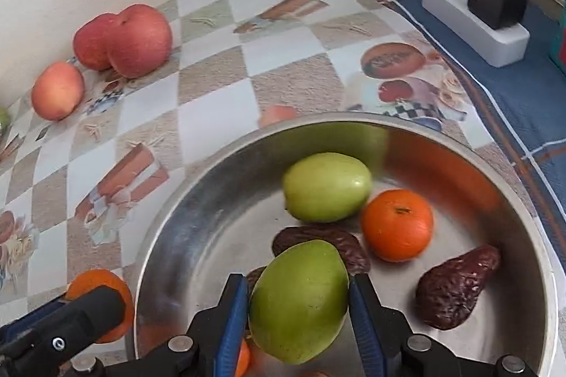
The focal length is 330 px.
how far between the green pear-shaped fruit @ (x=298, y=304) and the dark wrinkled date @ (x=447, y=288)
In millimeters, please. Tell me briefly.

Close to 75 mm.

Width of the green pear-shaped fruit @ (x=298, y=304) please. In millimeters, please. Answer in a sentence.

I'd estimate 35 mm.

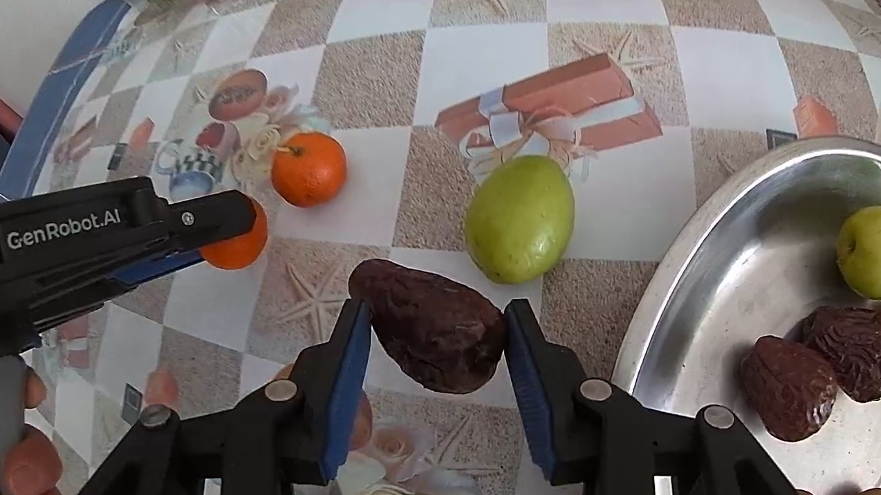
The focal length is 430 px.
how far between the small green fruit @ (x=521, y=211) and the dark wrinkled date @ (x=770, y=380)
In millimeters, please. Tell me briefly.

Close to 109 mm.

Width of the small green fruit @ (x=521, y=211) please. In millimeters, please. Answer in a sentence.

I'd estimate 42 mm.

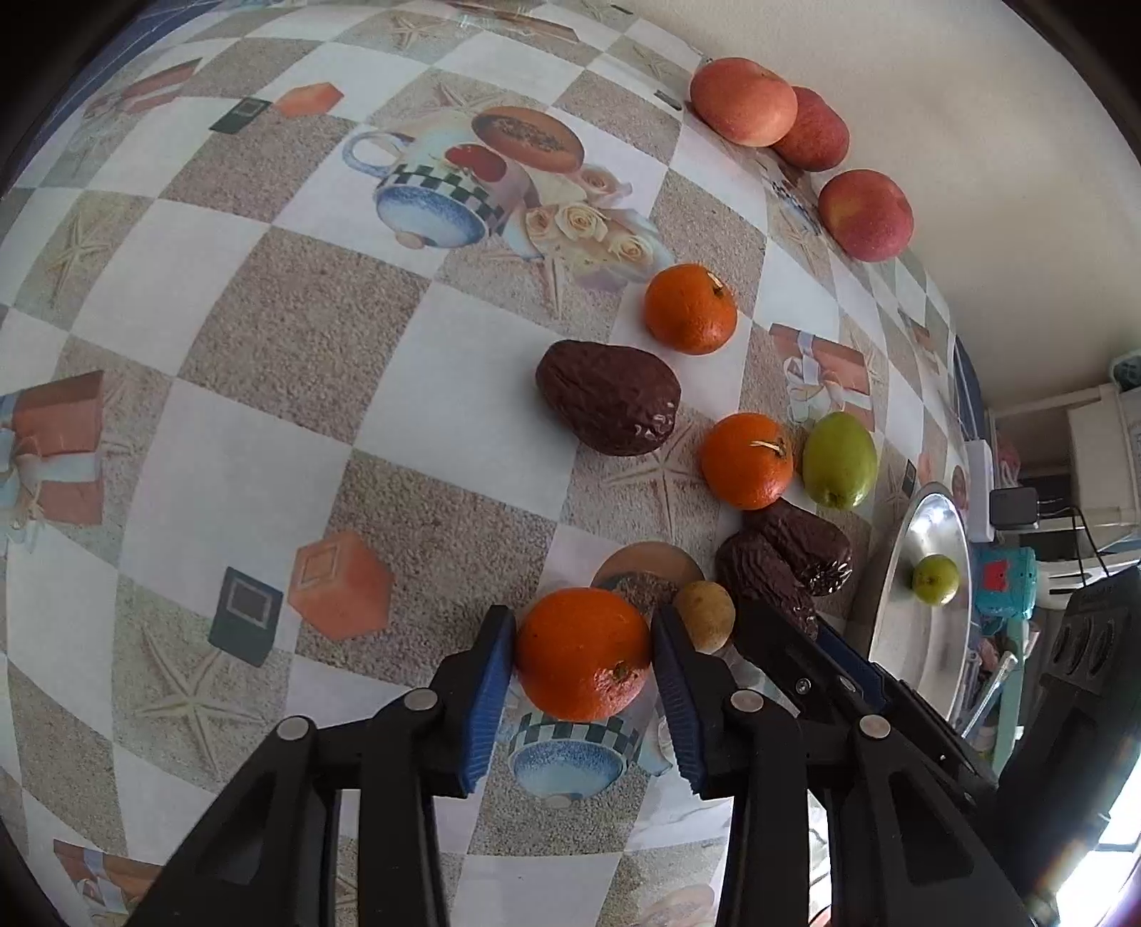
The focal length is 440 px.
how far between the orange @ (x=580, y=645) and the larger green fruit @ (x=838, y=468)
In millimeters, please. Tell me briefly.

Close to 136 mm.

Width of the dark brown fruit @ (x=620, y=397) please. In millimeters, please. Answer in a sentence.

I'd estimate 40 mm.

